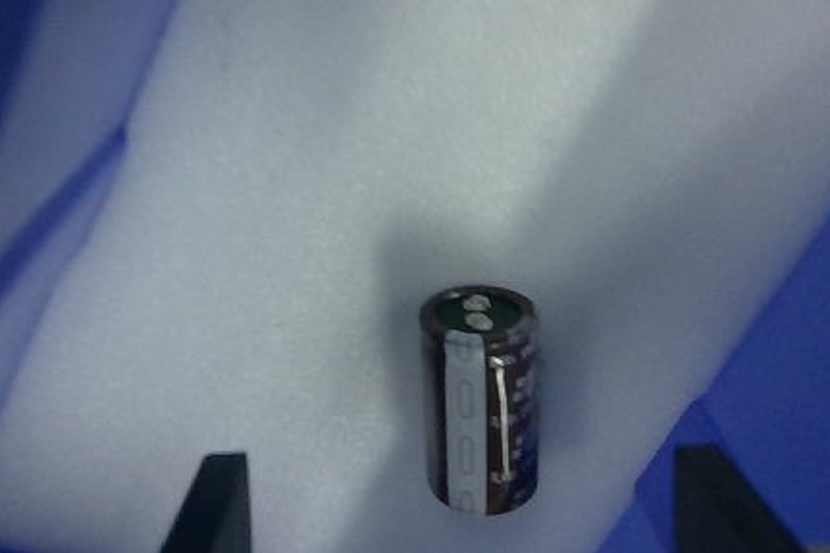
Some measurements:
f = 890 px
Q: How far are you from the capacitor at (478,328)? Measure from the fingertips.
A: 0.071 m.
